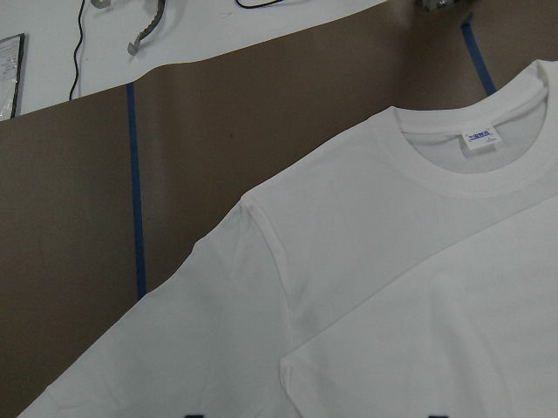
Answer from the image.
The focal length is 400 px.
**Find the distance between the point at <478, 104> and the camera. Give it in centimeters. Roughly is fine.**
41

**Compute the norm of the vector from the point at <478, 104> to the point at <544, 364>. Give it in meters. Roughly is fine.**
0.25

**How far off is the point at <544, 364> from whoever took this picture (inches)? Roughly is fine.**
13

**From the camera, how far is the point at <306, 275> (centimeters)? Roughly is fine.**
39

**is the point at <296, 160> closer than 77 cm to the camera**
Yes.

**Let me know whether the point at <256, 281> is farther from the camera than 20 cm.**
Yes.

